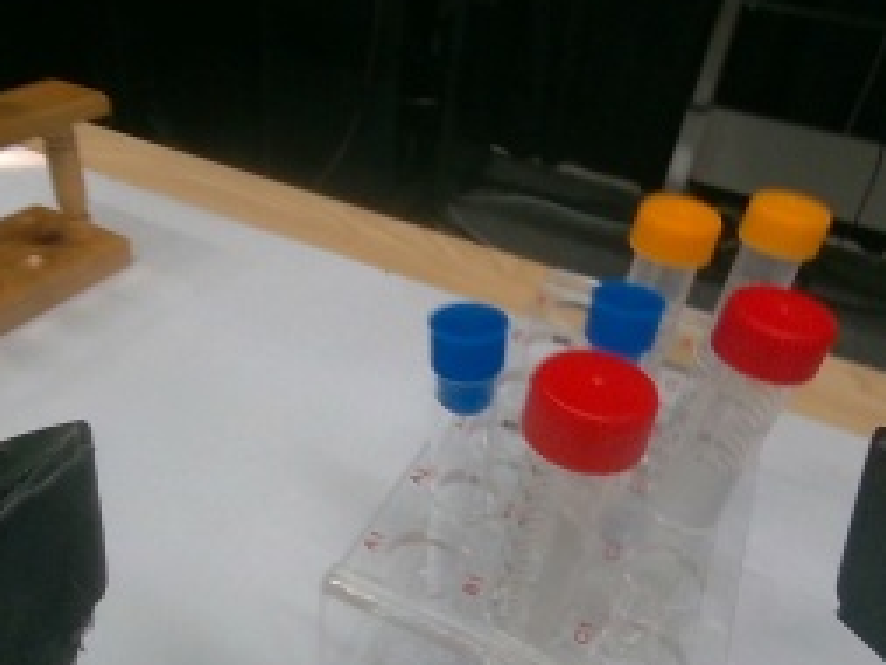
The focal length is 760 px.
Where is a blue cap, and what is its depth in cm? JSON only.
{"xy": [625, 309], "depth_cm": 16.3}
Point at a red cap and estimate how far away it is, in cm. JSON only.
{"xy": [590, 400], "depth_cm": 12.0}
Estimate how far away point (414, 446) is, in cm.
29.9
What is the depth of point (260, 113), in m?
1.546
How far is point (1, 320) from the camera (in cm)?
33.4
